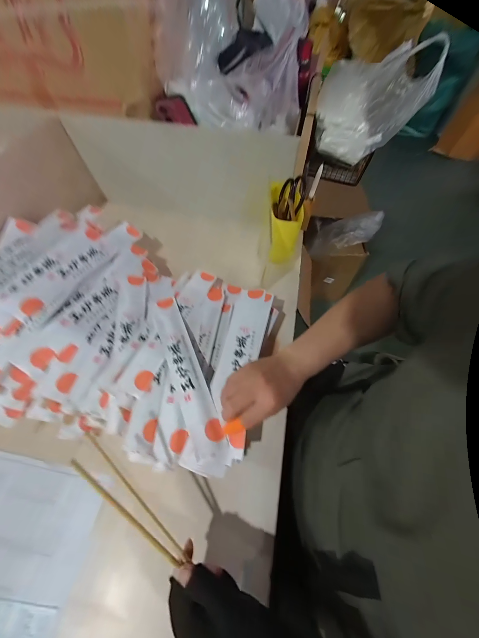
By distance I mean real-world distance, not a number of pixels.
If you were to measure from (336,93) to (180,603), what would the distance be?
2.913 ft

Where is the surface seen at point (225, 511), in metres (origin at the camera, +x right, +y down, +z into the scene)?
(-0.019, 0.266, 0.335)

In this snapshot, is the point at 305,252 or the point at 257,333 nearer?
the point at 257,333

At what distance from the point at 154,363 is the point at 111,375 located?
0.069m

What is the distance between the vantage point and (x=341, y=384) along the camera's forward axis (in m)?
0.416

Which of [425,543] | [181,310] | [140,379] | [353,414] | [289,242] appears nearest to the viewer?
[425,543]

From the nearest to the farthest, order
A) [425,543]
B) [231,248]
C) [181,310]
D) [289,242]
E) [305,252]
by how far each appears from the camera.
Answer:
[425,543] < [181,310] < [289,242] < [231,248] < [305,252]

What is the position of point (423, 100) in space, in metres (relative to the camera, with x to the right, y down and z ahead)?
(0.352, -0.418, 0.465)

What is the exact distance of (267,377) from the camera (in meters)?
0.316

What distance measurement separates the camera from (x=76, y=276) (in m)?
0.444

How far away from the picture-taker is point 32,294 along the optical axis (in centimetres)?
40.2

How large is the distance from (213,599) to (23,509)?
0.975 feet

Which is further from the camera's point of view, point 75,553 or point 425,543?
point 75,553

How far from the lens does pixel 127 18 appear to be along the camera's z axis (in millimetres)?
408

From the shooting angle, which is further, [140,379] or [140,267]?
[140,267]

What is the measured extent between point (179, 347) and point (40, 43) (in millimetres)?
640

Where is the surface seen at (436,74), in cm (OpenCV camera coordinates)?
(34.8, -43.2, 43.0)

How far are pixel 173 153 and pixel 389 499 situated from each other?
0.730 meters

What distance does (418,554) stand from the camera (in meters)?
0.190

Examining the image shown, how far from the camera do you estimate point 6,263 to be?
17.20 inches

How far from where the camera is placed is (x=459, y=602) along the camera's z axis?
0.536ft

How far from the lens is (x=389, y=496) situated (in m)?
0.226

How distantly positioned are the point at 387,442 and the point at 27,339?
502 mm
